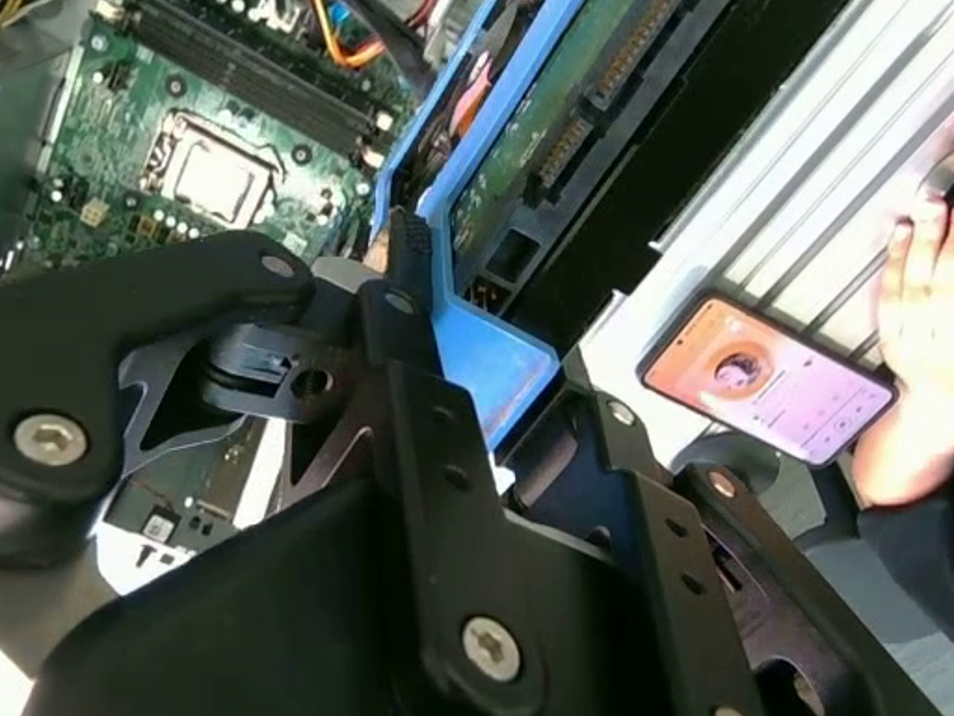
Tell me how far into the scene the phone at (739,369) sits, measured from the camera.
around 0.473 m
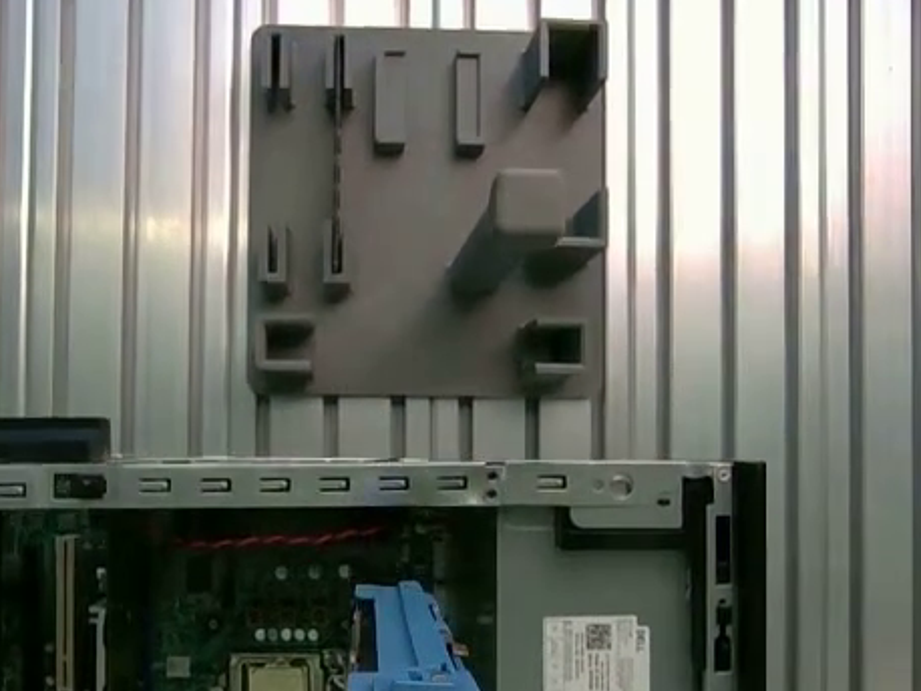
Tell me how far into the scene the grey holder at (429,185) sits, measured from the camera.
around 0.463 m
